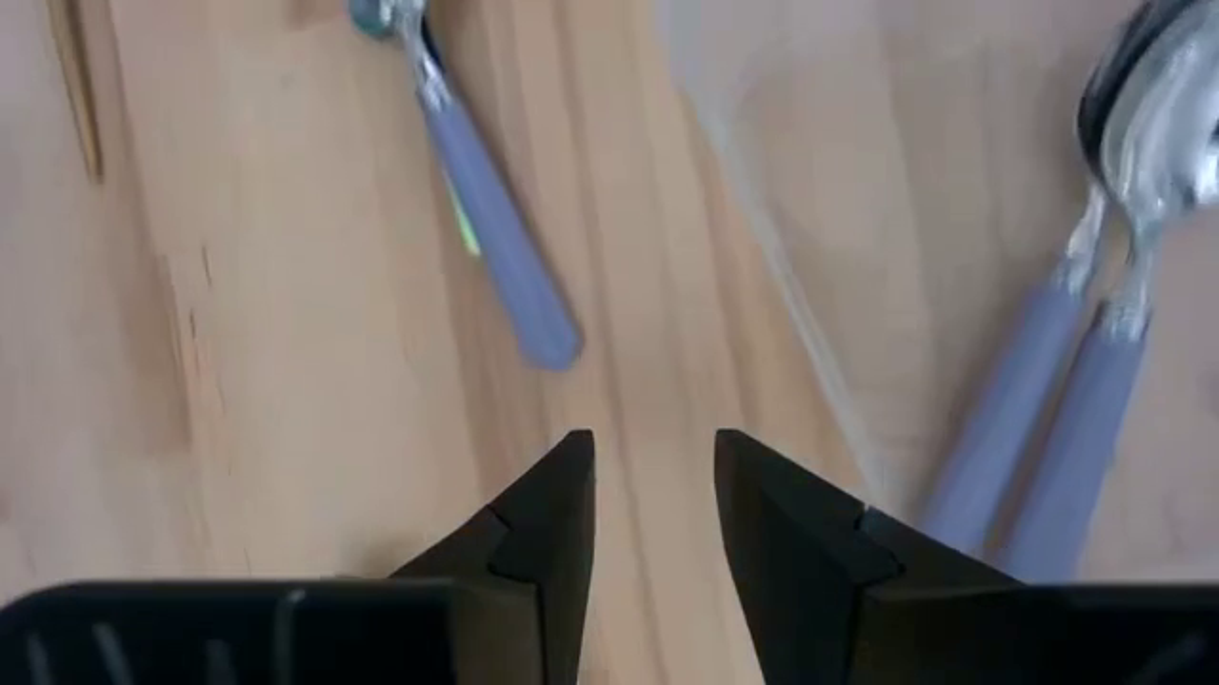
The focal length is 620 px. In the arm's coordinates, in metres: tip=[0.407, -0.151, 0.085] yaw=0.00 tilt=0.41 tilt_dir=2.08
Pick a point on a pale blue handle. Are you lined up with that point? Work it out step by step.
Pale blue handle: pixel (983, 459)
Spot straight below the gripper: (694, 403)
Gap right in the image ≈ 0.078 m
Gap up in the image ≈ -0.013 m
Image right, in the arm's axes = (cos(yaw), sin(yaw)) = (cos(0.00), sin(0.00)) = (1.000, 0.000)
Image up, in the arm's axes = (-sin(yaw), cos(yaw)) = (0.000, 1.000)
Move = gap right · image right + gap up · image up = 0.078 · (1.000, 0.000) + (-0.013) · (0.000, 1.000) = (0.078, -0.013) m
New position = tip + move = (0.407, -0.151) + (0.078, -0.013) = (0.485, -0.164) m
Length of the move = √(0.078² + (-0.013)²) = 0.079 m
Lined up (within 0.02 m)? 0.079 ≥ 0.02, so no
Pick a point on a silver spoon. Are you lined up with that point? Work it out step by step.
Silver spoon: pixel (1157, 143)
Spot straight below the gripper: (694, 403)
Gap right in the image ≈ 0.112 m
Gap up in the image ≈ 0.067 m
Image right, in the arm's axes = (cos(yaw), sin(yaw)) = (cos(0.00), sin(0.00)) = (1.000, 0.000)
Image up, in the arm's axes = (-sin(yaw), cos(yaw)) = (0.000, 1.000)
Move = gap right · image right + gap up · image up = 0.112 · (1.000, 0.000) + 0.067 · (0.000, 1.000) = (0.112, 0.067) m
New position = tip + move = (0.407, -0.151) + (0.112, 0.067) = (0.519, -0.084) m
Length of the move = √(0.112² + 0.067²) = 0.131 m
Lined up (within 0.02 m)? 0.131 ≥ 0.02, so no
